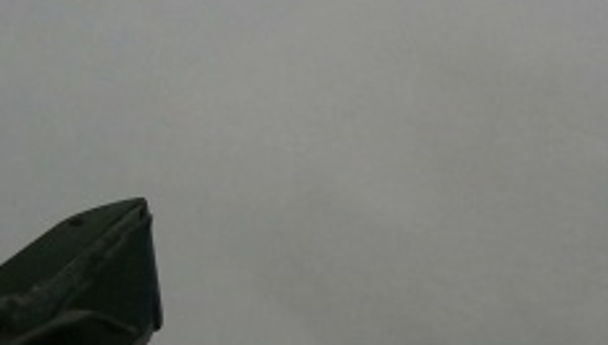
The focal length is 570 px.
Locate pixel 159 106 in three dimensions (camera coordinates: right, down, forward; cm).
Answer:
(-5.7, -2.6, 24.3)

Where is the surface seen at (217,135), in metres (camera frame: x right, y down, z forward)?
(-0.032, -0.014, 0.228)

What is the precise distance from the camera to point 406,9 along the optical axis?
0.244 m

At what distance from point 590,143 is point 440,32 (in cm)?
7.8

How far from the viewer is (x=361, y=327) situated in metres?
0.175

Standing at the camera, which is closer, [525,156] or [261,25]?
[525,156]

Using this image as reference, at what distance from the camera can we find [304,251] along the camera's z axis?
0.193 meters

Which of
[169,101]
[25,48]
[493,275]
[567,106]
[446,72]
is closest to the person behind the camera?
[493,275]

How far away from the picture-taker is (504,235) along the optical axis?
179mm

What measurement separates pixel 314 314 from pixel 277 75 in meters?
0.103

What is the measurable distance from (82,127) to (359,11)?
12.3 cm

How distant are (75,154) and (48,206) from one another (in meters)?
0.024

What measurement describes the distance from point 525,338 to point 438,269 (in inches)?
1.33

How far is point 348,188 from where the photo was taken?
20.2 centimetres

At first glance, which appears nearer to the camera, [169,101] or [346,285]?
[346,285]

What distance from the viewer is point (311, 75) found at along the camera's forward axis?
0.235 meters

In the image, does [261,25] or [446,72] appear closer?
[446,72]

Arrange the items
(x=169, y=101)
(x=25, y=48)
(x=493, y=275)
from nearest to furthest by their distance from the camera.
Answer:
(x=493, y=275) < (x=169, y=101) < (x=25, y=48)

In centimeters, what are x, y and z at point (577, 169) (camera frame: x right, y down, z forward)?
(9.4, -0.1, 18.6)

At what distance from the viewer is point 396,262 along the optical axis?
0.184m

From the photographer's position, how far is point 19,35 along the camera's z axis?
287 mm

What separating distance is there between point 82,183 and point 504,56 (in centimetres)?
16.9

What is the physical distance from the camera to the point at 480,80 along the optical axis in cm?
21.5
